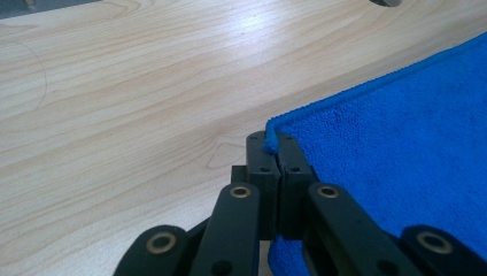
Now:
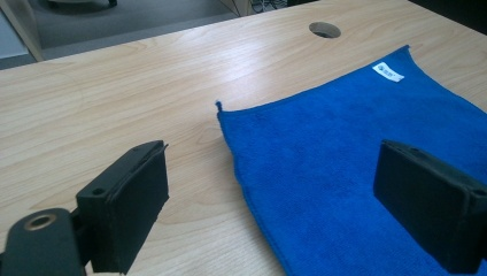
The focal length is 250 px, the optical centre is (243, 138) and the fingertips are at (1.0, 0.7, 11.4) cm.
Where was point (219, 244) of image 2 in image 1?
out of view
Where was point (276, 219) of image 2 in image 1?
out of view
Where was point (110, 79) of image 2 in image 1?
[88, 56]
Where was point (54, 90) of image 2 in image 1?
[6, 69]
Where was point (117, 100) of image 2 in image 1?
[96, 91]
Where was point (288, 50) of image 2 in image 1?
[333, 22]
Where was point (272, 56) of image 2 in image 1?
[311, 31]
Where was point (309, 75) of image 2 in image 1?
[361, 63]
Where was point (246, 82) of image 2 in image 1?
[275, 70]
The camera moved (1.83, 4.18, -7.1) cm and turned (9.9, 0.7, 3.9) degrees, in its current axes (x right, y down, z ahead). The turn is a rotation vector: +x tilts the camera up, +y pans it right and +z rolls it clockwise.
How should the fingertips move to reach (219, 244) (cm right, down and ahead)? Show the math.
Same point in image 1: out of view, so can't triangulate
Depth ≈ 16.9 cm
Right of the camera = (x − centre x) × depth / focal length = (219 − 243) × 16.9 / 250 = -1.6 cm
Down from the camera = (y − centre y) × depth / focal length = (244 − 138) × 16.9 / 250 = 7.2 cm
From the fingertips = (right, down, depth) − fingertips = (-1.6, 7.2, 16.9) − (1.0, 0.7, 11.4) = (-2.6, 6.5, 5.5) cm
If I closed now, would that point be between the fingertips? no
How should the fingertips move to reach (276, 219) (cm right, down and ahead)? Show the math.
Same point in image 1: out of view, so can't triangulate
Depth ≈ 18.0 cm
Right of the camera = (x − centre x) × depth / focal length = (276 − 243) × 18.0 / 250 = 2.4 cm
Down from the camera = (y − centre y) × depth / focal length = (219 − 138) × 18.0 / 250 = 5.8 cm
From the fingertips = (right, down, depth) − fingertips = (2.4, 5.8, 18.0) − (1.0, 0.7, 11.4) = (1.4, 5.1, 6.6) cm
If I closed now, would that point be between the fingertips? no
